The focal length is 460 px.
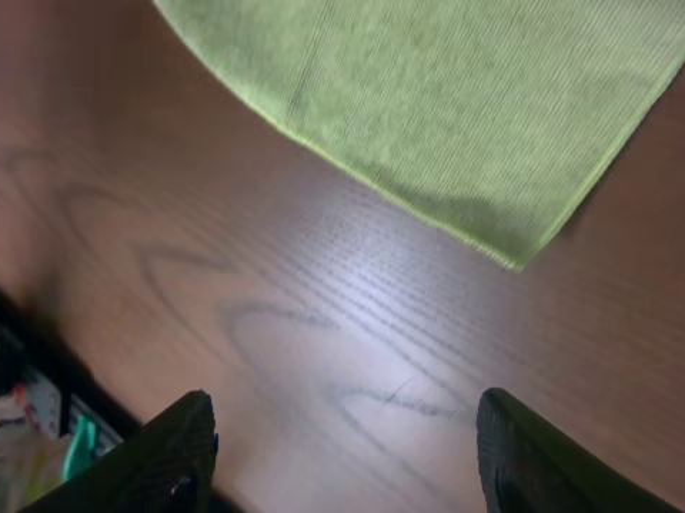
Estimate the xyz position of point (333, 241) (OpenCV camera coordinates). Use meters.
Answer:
(-0.006, -0.009, 0.281)

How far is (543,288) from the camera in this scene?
226mm

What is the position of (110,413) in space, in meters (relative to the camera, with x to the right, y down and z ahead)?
(-0.223, 0.151, 0.442)

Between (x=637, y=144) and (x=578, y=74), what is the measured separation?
39mm

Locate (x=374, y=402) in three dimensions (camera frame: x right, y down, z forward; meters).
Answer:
(0.020, 0.092, 0.292)

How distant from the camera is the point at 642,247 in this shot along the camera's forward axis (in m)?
0.20

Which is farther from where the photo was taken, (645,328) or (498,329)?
(498,329)

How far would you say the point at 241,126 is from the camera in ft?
0.97

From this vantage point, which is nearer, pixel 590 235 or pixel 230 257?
pixel 590 235

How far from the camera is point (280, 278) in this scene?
309mm

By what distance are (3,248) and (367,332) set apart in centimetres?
44.3

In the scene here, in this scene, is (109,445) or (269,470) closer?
(269,470)

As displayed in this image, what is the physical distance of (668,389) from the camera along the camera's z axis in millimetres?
208

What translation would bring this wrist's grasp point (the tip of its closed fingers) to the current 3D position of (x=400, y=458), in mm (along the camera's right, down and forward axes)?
(37, 93, 196)

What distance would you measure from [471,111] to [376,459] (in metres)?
0.22

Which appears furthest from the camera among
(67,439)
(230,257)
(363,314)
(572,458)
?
(67,439)

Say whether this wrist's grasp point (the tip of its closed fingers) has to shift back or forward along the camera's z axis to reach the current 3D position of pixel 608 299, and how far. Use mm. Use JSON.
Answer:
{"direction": "forward", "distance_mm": 117}

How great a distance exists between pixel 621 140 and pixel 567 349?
0.330 feet

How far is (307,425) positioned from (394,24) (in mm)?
259

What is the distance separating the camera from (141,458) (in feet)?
0.22

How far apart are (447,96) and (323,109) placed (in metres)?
0.07

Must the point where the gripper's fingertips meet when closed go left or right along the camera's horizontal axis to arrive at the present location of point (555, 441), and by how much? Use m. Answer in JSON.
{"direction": "right", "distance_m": 0.033}

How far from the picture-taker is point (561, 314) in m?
0.22

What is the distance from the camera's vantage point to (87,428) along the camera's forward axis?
0.44 m

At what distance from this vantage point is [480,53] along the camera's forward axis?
21.6cm

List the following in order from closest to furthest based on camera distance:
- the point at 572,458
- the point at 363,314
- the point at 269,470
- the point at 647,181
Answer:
the point at 572,458 < the point at 647,181 < the point at 363,314 < the point at 269,470

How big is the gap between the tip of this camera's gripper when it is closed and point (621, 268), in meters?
0.17
